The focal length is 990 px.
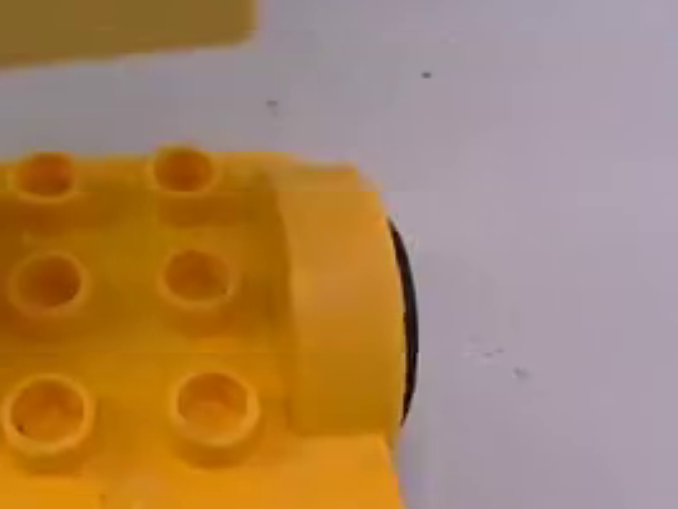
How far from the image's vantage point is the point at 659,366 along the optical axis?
141 mm

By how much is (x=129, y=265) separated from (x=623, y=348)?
71 mm

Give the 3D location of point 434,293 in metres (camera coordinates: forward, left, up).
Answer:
(0.143, -0.013, -0.006)

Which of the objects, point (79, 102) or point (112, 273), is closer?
point (112, 273)

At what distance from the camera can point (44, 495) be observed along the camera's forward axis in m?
0.088

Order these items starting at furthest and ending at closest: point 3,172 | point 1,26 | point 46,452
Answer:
1. point 3,172
2. point 46,452
3. point 1,26

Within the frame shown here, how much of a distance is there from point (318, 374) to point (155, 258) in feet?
0.079

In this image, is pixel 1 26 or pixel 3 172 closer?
pixel 1 26

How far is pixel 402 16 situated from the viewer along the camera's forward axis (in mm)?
185

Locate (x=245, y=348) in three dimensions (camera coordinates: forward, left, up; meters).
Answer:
(0.102, 0.010, -0.010)

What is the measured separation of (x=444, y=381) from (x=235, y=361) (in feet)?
0.134

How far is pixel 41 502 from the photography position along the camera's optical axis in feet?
0.288

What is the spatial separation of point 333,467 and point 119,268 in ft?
0.104

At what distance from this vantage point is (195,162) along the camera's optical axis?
11.6 centimetres

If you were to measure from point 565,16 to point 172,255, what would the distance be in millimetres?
113

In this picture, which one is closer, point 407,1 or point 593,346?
point 593,346

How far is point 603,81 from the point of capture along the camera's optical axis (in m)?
0.180

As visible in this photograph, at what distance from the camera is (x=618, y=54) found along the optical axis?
18.6cm

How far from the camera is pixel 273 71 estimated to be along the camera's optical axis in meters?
0.170

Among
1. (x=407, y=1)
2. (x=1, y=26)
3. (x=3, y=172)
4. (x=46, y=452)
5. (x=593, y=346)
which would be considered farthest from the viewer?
(x=407, y=1)

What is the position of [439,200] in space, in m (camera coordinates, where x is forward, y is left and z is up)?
(0.155, -0.015, 0.008)

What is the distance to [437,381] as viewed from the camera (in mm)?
133

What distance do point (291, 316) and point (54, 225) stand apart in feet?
0.098
